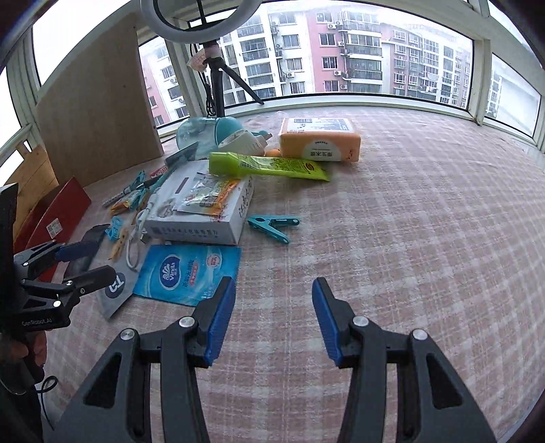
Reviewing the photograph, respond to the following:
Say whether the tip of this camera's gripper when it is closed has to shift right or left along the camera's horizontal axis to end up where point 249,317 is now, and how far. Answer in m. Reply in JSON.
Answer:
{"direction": "left", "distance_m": 0.021}

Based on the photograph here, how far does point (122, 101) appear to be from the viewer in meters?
0.326

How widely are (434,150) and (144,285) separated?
0.495 metres

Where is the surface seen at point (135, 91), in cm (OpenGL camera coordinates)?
(-30.9, 30.3, -31.7)

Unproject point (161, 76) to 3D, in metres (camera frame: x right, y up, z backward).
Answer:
(-0.693, 0.937, -0.916)

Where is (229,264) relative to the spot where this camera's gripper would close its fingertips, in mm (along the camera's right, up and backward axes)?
(-43, 0, -69)

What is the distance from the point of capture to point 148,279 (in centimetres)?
20.0

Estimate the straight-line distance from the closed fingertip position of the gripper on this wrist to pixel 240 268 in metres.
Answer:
0.076

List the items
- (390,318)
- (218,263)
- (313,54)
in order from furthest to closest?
(313,54) → (218,263) → (390,318)

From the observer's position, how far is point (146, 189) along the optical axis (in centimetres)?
31.1

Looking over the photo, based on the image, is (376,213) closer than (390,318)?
No

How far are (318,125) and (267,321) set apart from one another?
254 mm

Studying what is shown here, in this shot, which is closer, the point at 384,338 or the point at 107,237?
the point at 384,338

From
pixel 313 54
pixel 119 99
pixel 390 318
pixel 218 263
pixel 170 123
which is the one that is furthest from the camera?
pixel 313 54

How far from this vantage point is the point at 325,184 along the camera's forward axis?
258 mm

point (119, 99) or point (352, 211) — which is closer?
point (352, 211)

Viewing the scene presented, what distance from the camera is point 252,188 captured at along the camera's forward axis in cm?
26.3

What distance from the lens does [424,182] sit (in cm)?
23.5

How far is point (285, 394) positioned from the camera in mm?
119

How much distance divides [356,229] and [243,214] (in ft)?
0.401

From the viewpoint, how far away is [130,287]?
19.6cm

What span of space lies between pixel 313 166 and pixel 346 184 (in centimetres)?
5.0

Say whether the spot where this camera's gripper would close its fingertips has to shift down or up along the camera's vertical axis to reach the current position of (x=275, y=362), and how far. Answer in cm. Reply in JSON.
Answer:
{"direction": "down", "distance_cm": 6.8}

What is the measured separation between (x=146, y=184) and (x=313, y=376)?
1.122 feet

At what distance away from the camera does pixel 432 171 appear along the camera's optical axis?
24.8cm

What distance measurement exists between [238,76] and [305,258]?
0.410 meters

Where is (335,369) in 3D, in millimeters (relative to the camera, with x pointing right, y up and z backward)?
(47, -107, -126)
